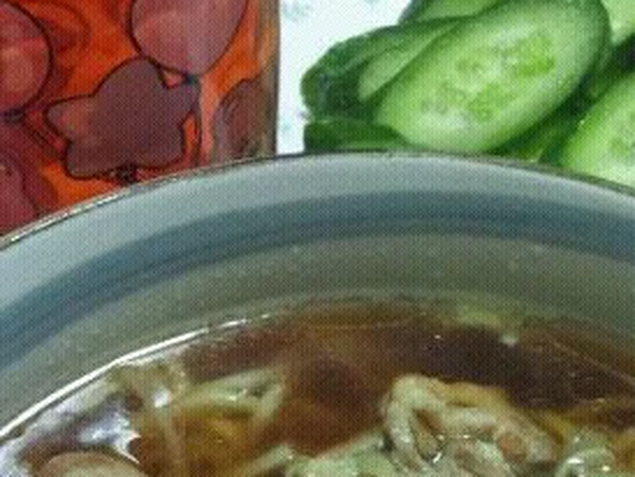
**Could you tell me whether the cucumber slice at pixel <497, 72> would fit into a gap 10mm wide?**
no

